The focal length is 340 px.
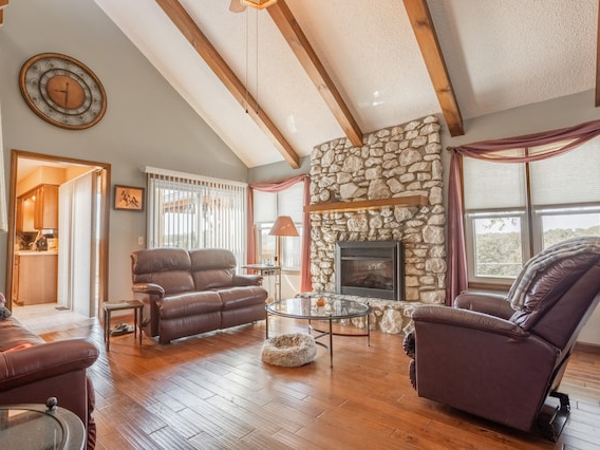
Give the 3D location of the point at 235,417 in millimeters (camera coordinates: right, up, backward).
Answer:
(-424, -1250, -2192)

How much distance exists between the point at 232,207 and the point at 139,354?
3459 mm

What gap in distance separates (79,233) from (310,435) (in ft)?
16.4

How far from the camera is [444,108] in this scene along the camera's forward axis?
3.97m

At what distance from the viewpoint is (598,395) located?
2.56 m

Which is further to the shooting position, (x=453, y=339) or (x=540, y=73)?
(x=540, y=73)

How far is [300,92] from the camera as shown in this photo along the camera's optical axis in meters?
4.72

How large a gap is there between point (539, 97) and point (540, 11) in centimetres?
97

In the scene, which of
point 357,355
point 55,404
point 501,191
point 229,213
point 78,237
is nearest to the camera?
point 55,404

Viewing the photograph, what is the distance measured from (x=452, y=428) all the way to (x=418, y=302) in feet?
7.55

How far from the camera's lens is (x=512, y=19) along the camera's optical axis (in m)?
3.20

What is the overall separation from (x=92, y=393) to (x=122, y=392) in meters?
0.98

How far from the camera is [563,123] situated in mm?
3658

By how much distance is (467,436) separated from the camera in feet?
6.60

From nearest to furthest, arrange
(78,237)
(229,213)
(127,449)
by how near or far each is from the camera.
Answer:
(127,449) < (78,237) < (229,213)

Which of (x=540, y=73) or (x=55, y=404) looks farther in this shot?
(x=540, y=73)

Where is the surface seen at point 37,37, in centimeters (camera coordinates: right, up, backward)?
(-330, 236, -417)

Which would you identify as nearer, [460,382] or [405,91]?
[460,382]

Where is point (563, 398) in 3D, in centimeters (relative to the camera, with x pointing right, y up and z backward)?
(173, -114, -228)

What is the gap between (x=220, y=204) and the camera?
6.17 metres

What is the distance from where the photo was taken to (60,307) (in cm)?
569

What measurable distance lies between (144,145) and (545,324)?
5316mm

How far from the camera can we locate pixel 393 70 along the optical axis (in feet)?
13.1
